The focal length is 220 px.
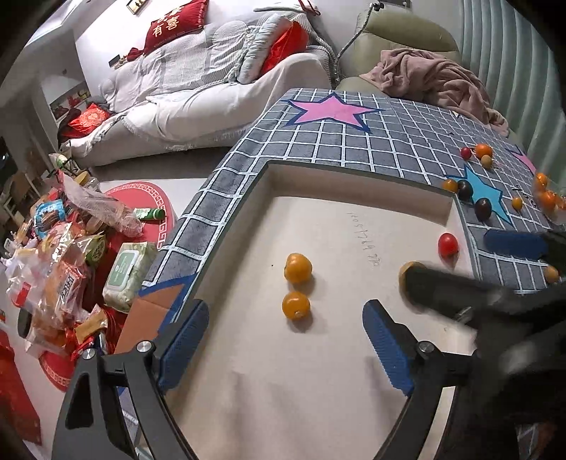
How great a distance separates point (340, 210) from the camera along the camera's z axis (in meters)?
0.21

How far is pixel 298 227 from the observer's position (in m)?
0.21

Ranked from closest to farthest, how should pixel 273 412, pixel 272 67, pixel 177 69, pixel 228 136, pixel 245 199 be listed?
1. pixel 273 412
2. pixel 245 199
3. pixel 272 67
4. pixel 228 136
5. pixel 177 69

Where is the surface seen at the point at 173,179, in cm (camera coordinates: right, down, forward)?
(-73.0, -41.1, 125.3)

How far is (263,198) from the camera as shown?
0.734 ft

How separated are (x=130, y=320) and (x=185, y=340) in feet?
0.43

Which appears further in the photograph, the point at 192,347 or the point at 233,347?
the point at 233,347

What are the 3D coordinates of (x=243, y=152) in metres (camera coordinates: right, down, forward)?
(-0.062, -0.131, 0.297)

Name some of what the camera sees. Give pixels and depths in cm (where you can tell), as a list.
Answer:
- red cushion (175, 23)
- sofa (212, 92): 91.0 cm

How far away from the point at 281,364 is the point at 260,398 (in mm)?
30

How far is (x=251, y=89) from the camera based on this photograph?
0.82 m

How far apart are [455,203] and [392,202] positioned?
0.07 metres

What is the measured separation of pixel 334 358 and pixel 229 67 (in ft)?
5.45

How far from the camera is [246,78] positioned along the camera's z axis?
879mm

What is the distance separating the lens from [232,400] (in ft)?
0.40

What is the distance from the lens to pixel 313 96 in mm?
454

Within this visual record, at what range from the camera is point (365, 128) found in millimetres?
332
